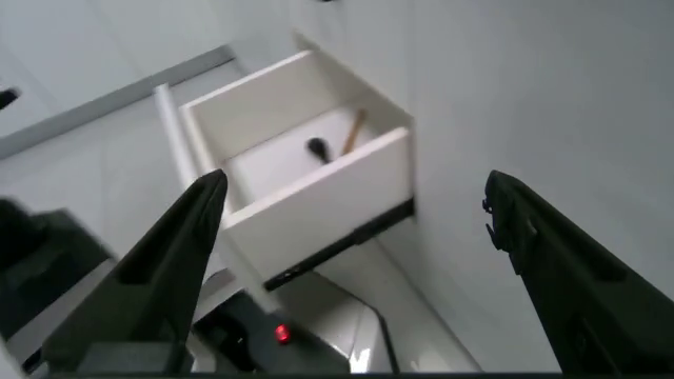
(1) Need depth of pixel (549, 74) from the camera. Report lengths in mm. A rough figure will do. Leave out the unit.
Solution: 196
(2) the depth at pixel (519, 57) in mm? A rough figure will do. Leave out the unit.
Solution: 208
(3) Give me the range from the camera to pixel (621, 32). Report lengths in mm. A rough figure will do. Leave out the unit.
Solution: 154
(4) How much more remote from the camera is pixel (154, 148) than pixel (599, 103) in mm? A rough figure will do. Leave out the unit.
Solution: 1173
(5) how far away is pixel (620, 18) from the camera in this shot
Report lengths in mm. A rough figure will do. Leave out the unit.
Solution: 152
(6) Find the distance between pixel (420, 307) and the camera. Report lengths in mm. A rough figure will do. Leave out the unit.
Solution: 708
